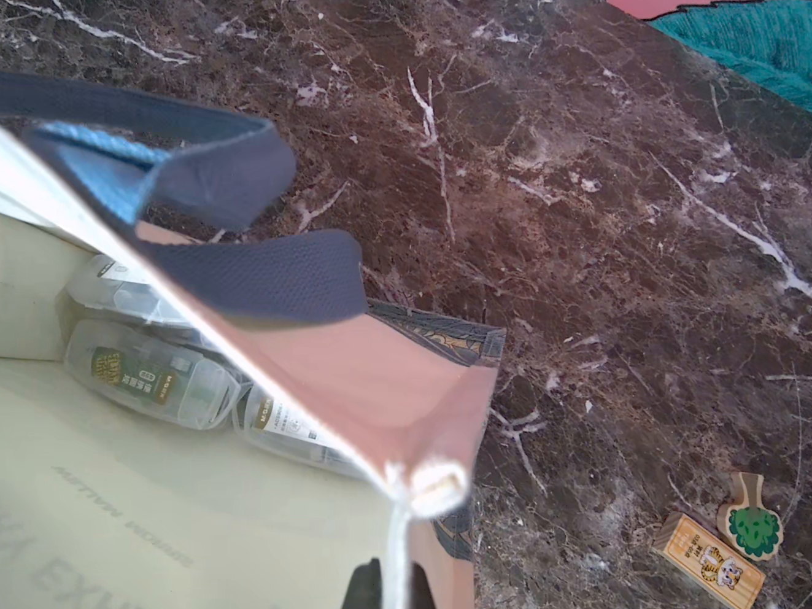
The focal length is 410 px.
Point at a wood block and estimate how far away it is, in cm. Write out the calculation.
Position in the image: (692, 549)
Endpoints: (695, 580), (725, 543)
Span in pixels = sqrt((725 - 695)^2 + (580 - 543)^2) = 48 px
Physical span ≈ 3.2 cm
Distance = focal length * physical span / span in pixels = 410 * 3.2 / 48 = 27.3 cm
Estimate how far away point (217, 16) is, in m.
0.410
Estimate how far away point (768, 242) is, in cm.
34.0
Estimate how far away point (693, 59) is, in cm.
38.0
